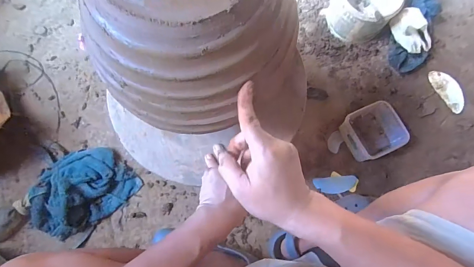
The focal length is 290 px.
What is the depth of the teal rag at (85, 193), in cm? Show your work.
Opposite edges: (31, 224), (122, 160)
True size ≈ 29.8 cm
Size in pixels = √((122 - 31)² + (224 - 160)²) = 111 px
Depth = focal length × true size / size in pixels = 290 × 29.8 / 111 = 77.9 cm
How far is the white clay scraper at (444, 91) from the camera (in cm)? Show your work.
Opposite edges: (430, 71), (462, 111)
True size ≈ 15.3 cm
Size in pixels = √((462 - 430)² + (111 - 71)²) = 51 px
Depth = focal length × true size / size in pixels = 290 × 15.3 / 51 = 87.0 cm
